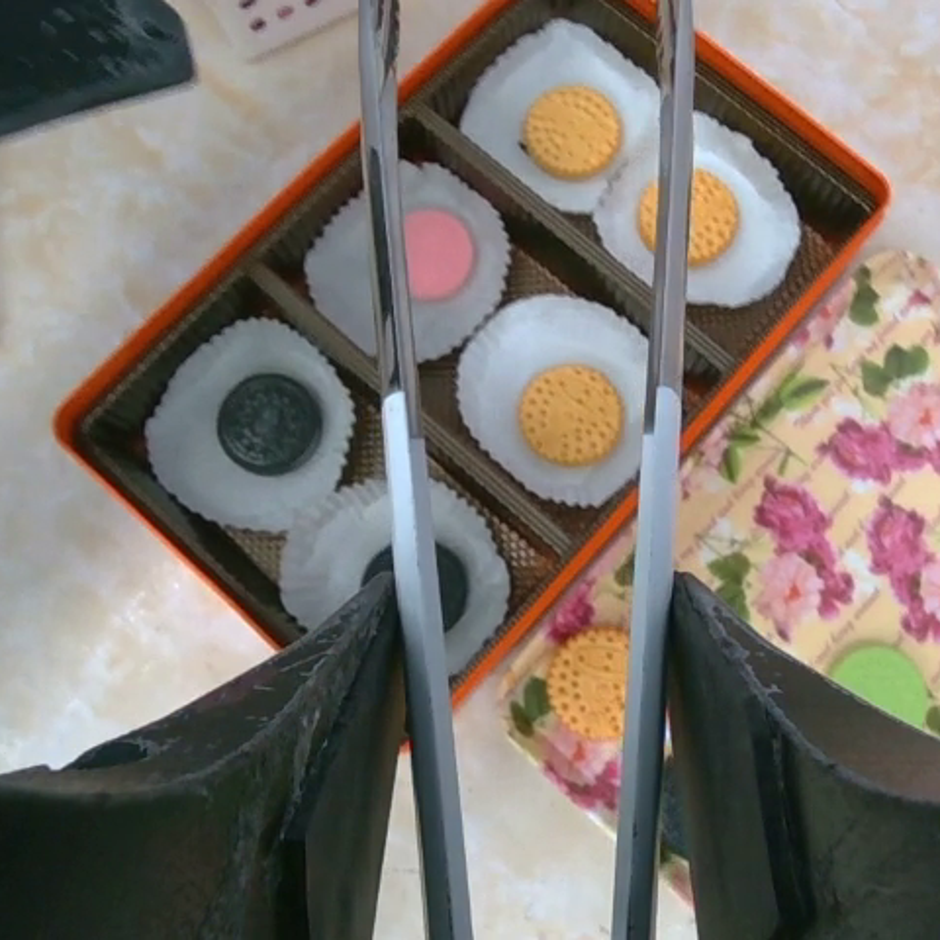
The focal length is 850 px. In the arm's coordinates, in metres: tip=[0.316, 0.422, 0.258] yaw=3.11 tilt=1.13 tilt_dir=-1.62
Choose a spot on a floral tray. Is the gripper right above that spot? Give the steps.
Floral tray: at (890, 461)
Spot straight below the gripper: (535, 657)
Offset right in the picture ≈ 0.165 m
Offset up in the picture ≈ 0.090 m
Picture right, in the arm's axes = (cos(yaw), sin(yaw)) = (cos(3.11), sin(3.11)) = (-1.000, 0.032)
Picture up, in the arm's axes = (-sin(yaw), cos(yaw)) = (-0.032, -1.000)
Move = offset right × picture right + offset up × picture up = 0.165 × (-1.000, 0.032) + 0.090 × (-0.032, -1.000) = (-0.168, -0.085) m
Goal = tip + move = (0.316, 0.422) + (-0.168, -0.085) = (0.148, 0.337) m
Length of the move = √((-0.168)² + (-0.085)²) = 0.188 m
Lined up (within 0.02 m)? 0.188 ≥ 0.02, so no
